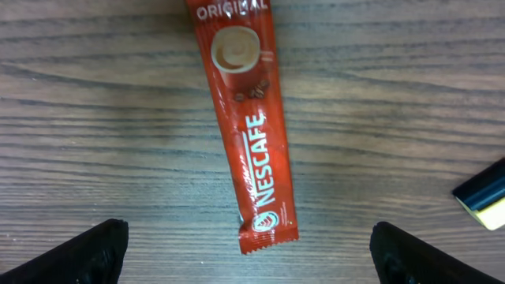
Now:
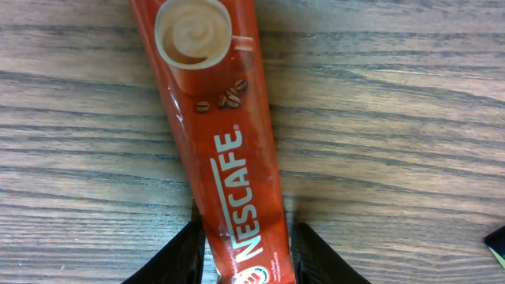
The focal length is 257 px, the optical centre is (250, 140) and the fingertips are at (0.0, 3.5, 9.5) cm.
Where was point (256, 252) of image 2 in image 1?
[270, 200]
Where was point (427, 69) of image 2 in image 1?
[400, 68]
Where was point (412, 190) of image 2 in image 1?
[395, 155]
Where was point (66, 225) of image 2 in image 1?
[127, 185]
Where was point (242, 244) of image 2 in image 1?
[261, 193]
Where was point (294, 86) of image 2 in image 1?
[307, 84]
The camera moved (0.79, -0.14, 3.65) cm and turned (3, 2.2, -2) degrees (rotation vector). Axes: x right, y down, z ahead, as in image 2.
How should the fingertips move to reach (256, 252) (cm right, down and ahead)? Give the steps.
In image 1: (270, 200)
Lens distortion: small
Corrected for the turn = (270, 200) rotated by (-3, -2.2, 2) degrees = (258, 215)
Disparity in y = 215 − 252 = -37 px
Pixels from centre = 215 − 140 = 75 px
Depth = (focal length × move down − pixels from centre × move ahead) ÷ disparity = (257 × (-0.14) − 75 × 3.65) ÷ (-37) = (-35.98 − 273.75) ÷ (-37) = -309.73 ÷ (-37) = 8.4 cm
Right of the camera = (x − centre x) × depth ÷ focal length = (256 − 250) × 8.4 ÷ 257 = 0.2 cm
Down from the camera = (y − centre y) × depth ÷ focal length = (252 − 140) × 8.4 ÷ 257 = 3.7 cm
Offset = (right, down, depth) − fingertips = (0.2, 3.7, 8.4) − (0.0, 3.5, 9.5) = (0.2, 0.2, -1.1) cm
Between the fingers? yes
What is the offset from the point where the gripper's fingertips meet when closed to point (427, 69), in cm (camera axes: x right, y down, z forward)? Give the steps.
In image 1: (400, 68)
Lens distortion: small
Corrected for the turn = (400, 68) rotated by (-3, -2.2, 2) degrees = (387, 89)
Disparity in x = 387 − 427 = -40 px
Pixels from centre = 387 − 250 = 137 px
Depth = (focal length × move right − pixels from centre × move ahead) ÷ disparity = (257 × 0.79 − 137 × 3.65) ÷ (-40) = (203.03 − 500.05) ÷ (-40) = -297.02 ÷ (-40) = 7.4 cm
Right of the camera = (x − centre x) × depth ÷ focal length = (427 − 250) × 7.4 ÷ 257 = 5.1 cm
Down from the camera = (y − centre y) × depth ÷ focal length = (69 − 140) × 7.4 ÷ 257 = -2.0 cm
Offset = (right, down, depth) − fingertips = (5.1, -2.0, 7.4) − (0.0, 3.5, 9.5) = (5.1, -5.5, -2.1) cm
Between the fingers? no
